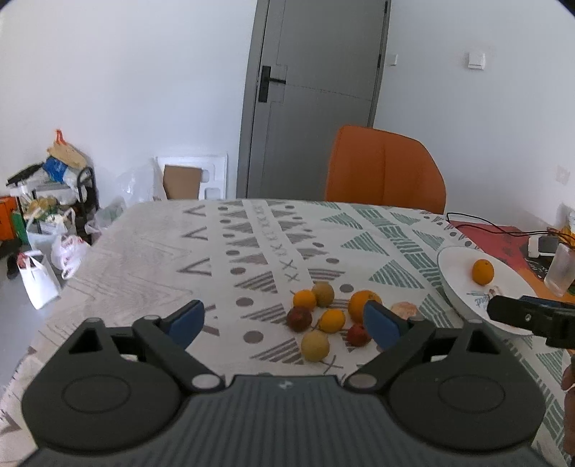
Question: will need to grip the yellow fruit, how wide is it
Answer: Just about 1.0 inches.

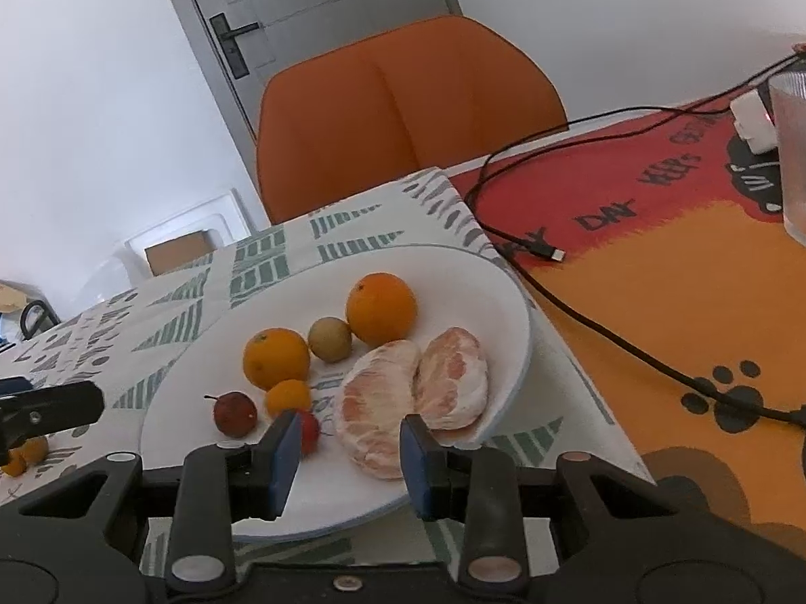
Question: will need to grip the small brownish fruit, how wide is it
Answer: Just about 1.0 inches.

